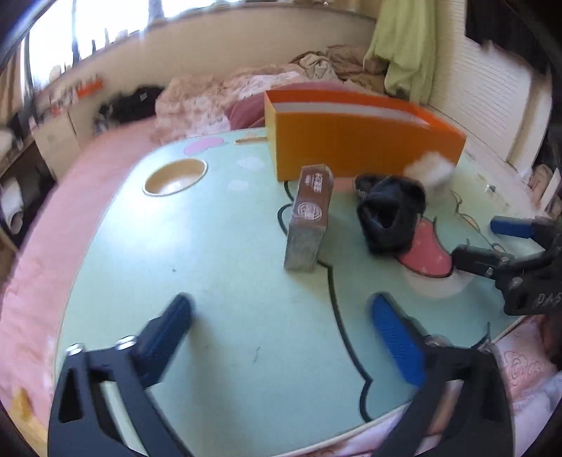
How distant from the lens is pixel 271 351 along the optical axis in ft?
0.352

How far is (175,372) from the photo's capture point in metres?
0.097

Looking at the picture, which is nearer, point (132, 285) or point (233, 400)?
point (233, 400)

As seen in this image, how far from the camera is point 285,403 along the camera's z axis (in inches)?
3.49

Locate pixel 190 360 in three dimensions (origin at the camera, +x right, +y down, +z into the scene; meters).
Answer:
(-0.057, 0.073, 0.104)

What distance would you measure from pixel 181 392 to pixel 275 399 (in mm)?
56

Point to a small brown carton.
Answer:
[309,221]

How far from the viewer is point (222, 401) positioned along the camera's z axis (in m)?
0.090

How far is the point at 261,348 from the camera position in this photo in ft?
0.359

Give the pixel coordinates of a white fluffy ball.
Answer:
[430, 171]

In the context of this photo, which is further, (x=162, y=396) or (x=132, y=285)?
(x=132, y=285)

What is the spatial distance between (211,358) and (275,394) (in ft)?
0.139

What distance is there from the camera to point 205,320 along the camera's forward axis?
118mm

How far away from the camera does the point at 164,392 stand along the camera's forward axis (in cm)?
8.6

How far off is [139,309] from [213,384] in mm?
75

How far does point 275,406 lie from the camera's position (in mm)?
88

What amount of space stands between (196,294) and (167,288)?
0.024m

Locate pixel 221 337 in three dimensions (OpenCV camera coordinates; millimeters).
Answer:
(-38, 59, 114)
